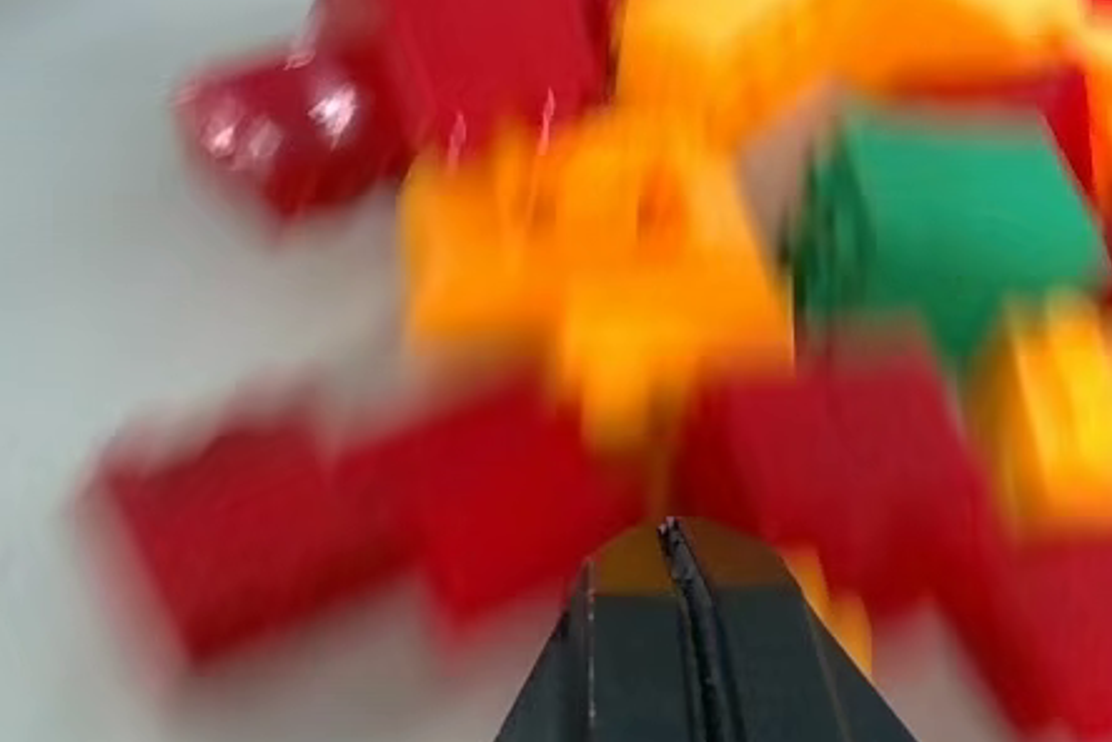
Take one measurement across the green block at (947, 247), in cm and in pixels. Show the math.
True span: about 4.6 cm
Endpoints: (790, 237), (1105, 259)
Span in pixels = sqrt((1105 - 790)^2 + (259 - 237)^2) = 316 px
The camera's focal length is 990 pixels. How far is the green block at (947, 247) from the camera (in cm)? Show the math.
Distance = focal length * true span / span in pixels = 990 * 4.6 / 316 = 14.4 cm
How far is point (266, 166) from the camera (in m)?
0.145
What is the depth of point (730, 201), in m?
0.144
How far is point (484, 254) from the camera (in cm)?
13.0
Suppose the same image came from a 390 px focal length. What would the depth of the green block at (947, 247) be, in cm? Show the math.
Distance = focal length * true span / span in pixels = 390 * 4.6 / 316 = 5.7 cm
